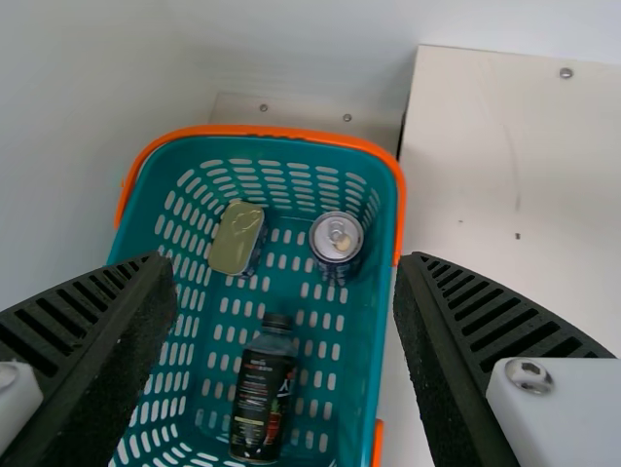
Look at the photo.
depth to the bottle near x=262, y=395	43 cm
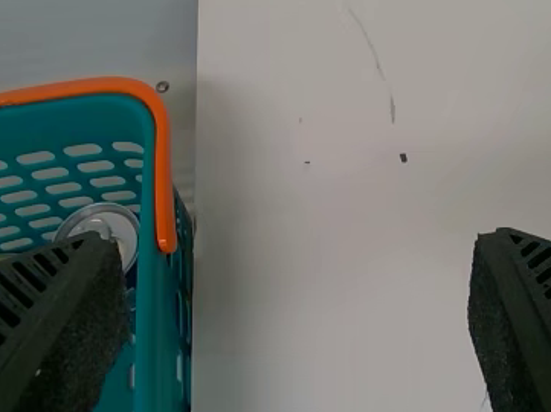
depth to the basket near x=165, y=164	30 cm
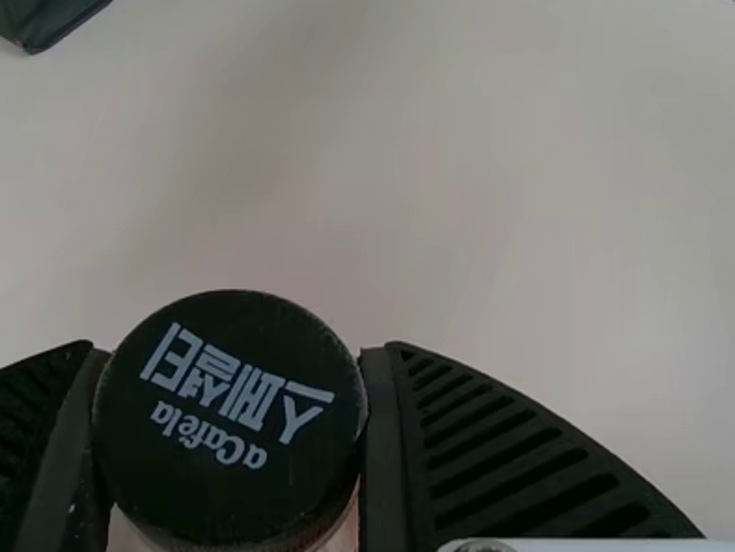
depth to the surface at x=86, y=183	36 cm
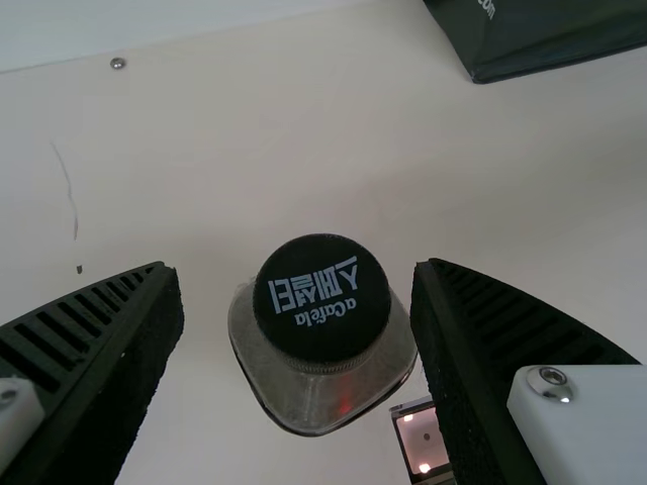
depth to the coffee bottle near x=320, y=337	10 cm
